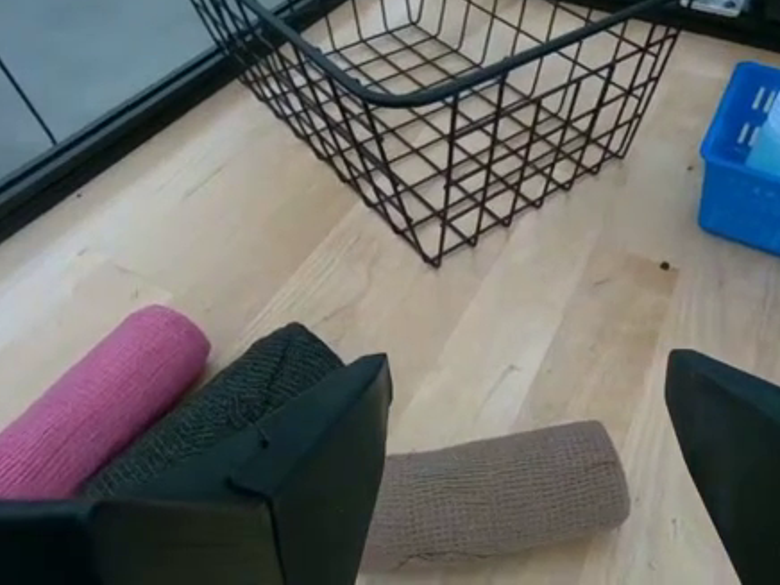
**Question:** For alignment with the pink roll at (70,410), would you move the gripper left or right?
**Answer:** Left

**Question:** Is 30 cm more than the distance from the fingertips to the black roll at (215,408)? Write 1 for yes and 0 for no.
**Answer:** 1

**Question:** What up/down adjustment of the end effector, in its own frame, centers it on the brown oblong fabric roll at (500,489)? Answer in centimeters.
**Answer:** 9.0 cm down

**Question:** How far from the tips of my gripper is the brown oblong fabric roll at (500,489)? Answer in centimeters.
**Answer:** 11.6 cm

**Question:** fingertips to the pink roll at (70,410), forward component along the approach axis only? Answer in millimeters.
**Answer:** 88 mm

